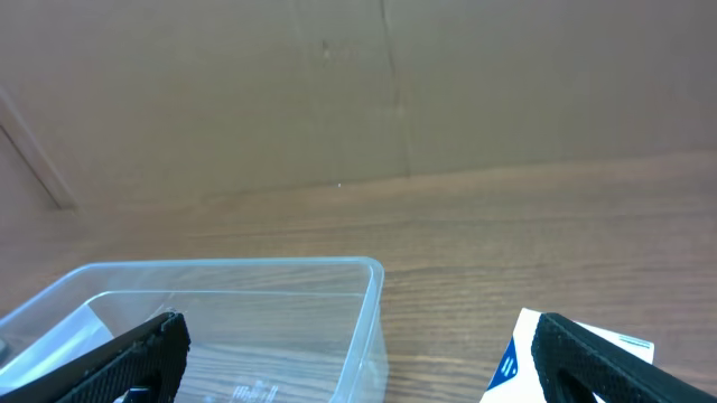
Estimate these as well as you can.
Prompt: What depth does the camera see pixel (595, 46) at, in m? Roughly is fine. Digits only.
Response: 0.49

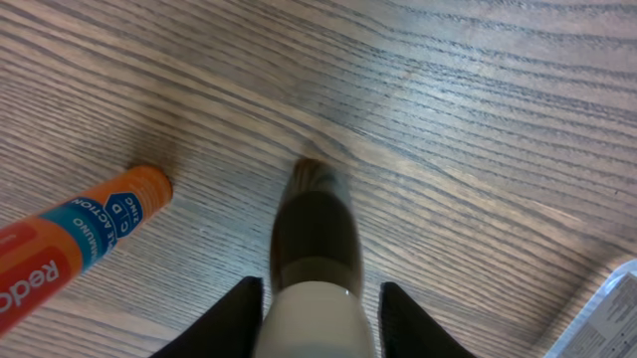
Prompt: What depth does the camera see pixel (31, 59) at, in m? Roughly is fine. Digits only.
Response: 0.16

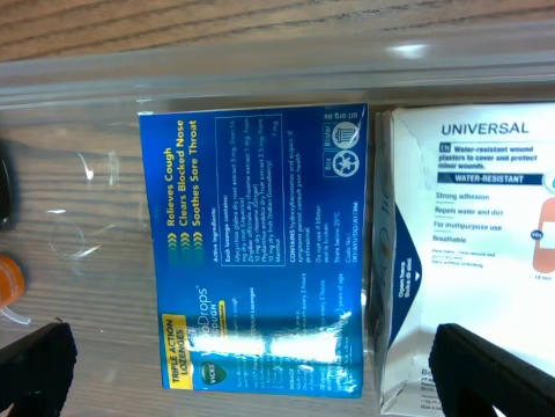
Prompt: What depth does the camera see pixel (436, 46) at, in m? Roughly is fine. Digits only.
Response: 0.15

